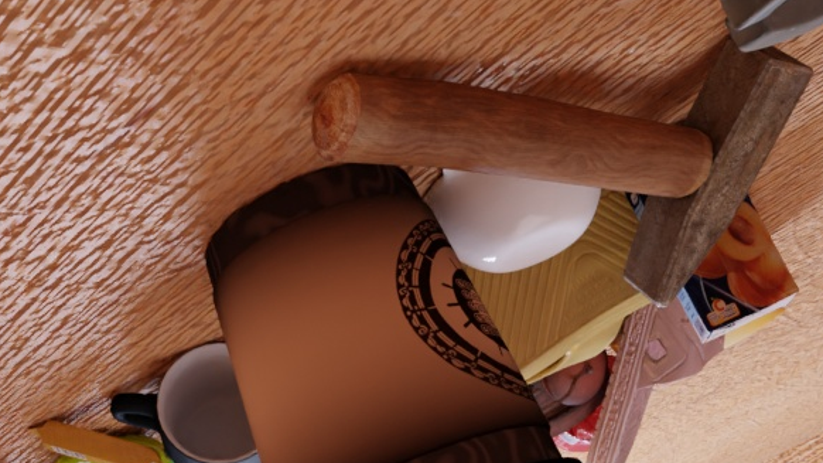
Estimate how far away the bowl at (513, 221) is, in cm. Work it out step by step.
Opposite edges: (424, 197), (594, 217)
True size ≈ 10.3 cm
Apparent size = √((594 − 424)² + (217 − 197)²) = 171 px
Focal length ≈ 1300 px
Distance from the camera = focal length × true size / apparent size = 1300 × 10.3 / 171 = 78.3 cm
